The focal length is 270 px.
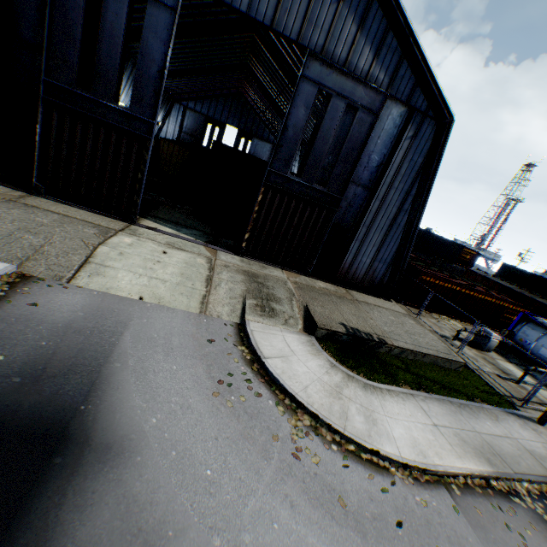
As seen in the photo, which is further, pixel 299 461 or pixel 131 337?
pixel 131 337

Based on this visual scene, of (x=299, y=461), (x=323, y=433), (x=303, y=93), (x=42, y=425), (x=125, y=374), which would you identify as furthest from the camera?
(x=303, y=93)

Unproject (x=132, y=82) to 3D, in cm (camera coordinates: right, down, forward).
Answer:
(-1684, -2274, 3256)

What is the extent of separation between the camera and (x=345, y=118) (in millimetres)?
14156

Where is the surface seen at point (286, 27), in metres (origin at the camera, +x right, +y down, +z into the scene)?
(0.60, -11.10, 12.36)

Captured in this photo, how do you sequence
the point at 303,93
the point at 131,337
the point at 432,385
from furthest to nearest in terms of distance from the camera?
the point at 303,93 > the point at 432,385 > the point at 131,337

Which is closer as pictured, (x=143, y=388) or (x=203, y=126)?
(x=143, y=388)

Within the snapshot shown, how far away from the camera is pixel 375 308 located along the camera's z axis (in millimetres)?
16281

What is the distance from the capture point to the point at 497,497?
7.38 m

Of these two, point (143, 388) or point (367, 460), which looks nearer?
point (143, 388)

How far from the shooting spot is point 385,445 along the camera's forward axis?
24.1 ft

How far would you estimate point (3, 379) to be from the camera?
5516 millimetres

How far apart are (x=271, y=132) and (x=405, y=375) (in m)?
56.2

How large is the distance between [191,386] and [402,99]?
16545 mm

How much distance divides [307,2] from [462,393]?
18327mm

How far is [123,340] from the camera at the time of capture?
7648mm

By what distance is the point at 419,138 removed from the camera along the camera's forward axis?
596 inches

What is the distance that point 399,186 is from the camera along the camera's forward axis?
1603 centimetres

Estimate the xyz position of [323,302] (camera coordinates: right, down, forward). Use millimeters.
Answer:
(2548, 1503, 13938)

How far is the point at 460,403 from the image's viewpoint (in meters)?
10.7

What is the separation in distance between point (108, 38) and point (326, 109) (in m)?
9.99

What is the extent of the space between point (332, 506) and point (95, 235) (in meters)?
12.3

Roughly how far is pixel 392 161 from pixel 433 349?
1035 centimetres
